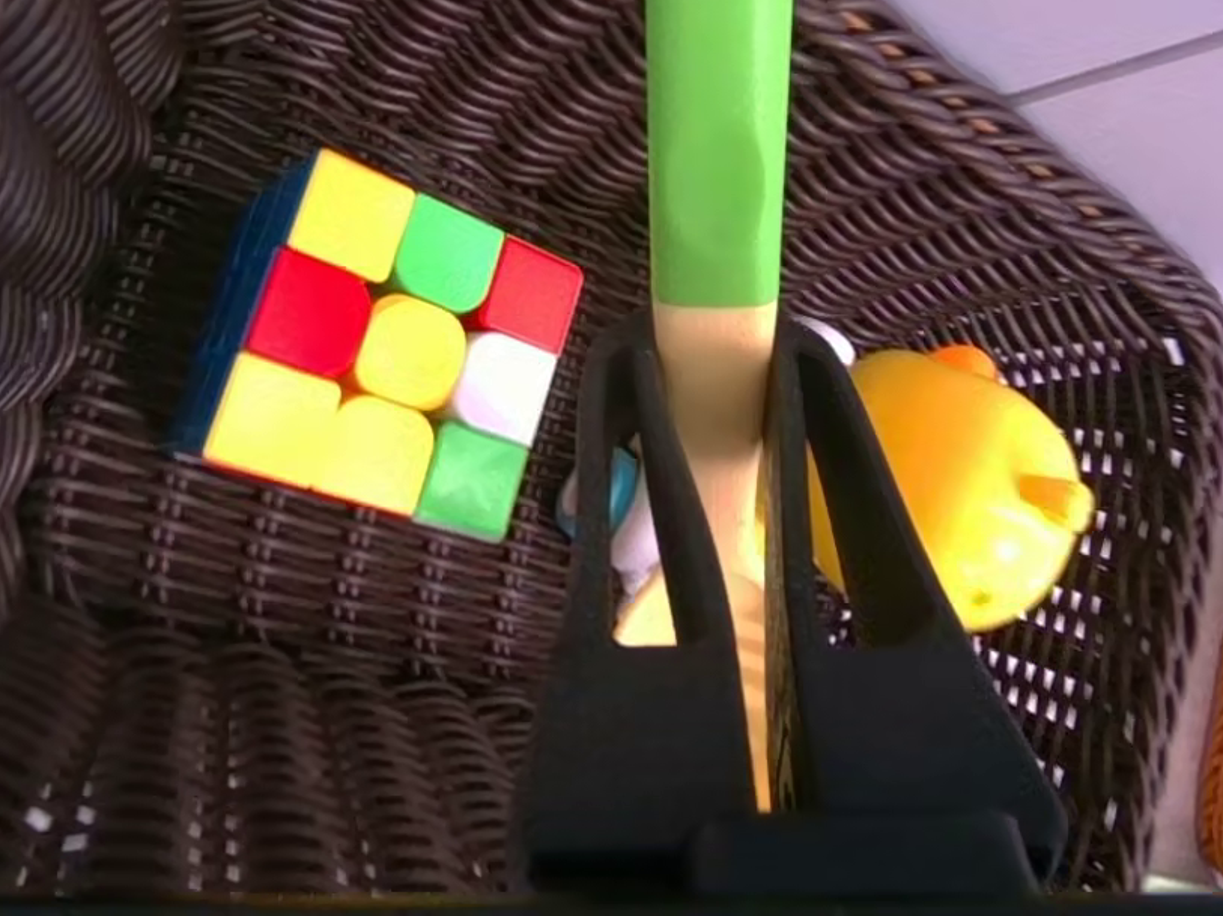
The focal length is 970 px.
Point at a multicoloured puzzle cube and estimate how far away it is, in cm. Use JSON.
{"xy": [390, 316], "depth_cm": 17.0}
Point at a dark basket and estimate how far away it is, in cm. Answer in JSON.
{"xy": [75, 670], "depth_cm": 17.3}
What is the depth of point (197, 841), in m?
0.150
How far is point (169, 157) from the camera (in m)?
0.210
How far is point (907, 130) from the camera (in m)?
0.211
